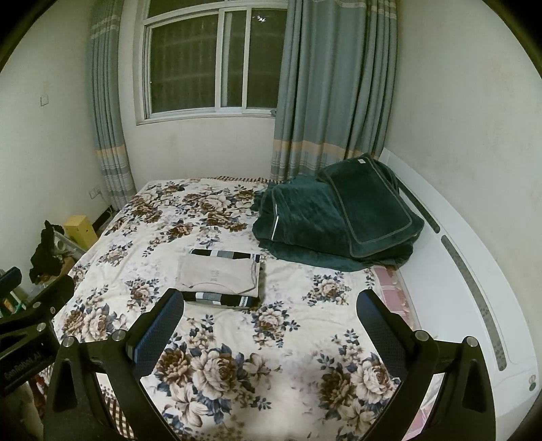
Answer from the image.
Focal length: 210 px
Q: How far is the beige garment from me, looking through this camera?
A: 0.729 m
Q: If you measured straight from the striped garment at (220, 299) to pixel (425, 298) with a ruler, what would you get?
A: 0.884 m
